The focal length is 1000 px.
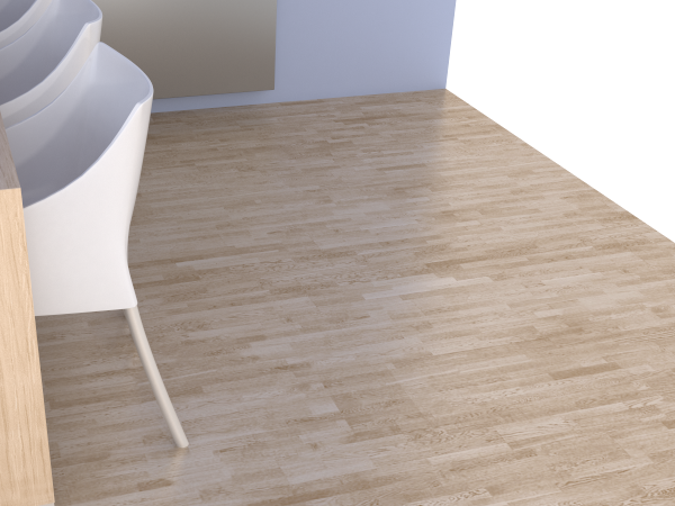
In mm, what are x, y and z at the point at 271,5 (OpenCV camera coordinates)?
(-267, -995, 4062)

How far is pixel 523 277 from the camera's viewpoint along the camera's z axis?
119 inches

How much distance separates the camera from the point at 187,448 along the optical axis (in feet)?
7.22

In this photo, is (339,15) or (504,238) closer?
(504,238)

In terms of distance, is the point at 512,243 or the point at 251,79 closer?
the point at 512,243

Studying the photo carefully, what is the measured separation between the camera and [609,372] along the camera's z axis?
2.59 metres

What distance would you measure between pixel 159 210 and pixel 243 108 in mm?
1082

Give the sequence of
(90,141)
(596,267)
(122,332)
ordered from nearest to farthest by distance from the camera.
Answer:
1. (90,141)
2. (122,332)
3. (596,267)

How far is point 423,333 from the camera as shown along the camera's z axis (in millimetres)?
2705

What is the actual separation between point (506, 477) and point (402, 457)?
23 centimetres

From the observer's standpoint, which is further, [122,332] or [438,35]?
[438,35]

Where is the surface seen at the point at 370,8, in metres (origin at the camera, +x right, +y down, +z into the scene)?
(0.14, -1.03, 4.32)

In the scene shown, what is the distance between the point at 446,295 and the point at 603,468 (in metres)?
0.80

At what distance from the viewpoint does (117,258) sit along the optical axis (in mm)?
1968

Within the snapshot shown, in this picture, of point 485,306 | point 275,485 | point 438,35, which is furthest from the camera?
point 438,35

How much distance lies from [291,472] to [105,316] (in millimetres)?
815

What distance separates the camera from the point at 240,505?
204 centimetres

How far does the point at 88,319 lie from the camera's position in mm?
2660

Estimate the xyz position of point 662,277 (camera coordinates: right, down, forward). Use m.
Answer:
(0.97, 0.08, 3.08)

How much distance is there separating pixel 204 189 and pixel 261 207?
9.7 inches

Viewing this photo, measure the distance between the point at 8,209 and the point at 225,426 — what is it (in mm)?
828

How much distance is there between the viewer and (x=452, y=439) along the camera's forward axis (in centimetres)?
230

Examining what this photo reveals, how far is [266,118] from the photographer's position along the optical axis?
4160mm
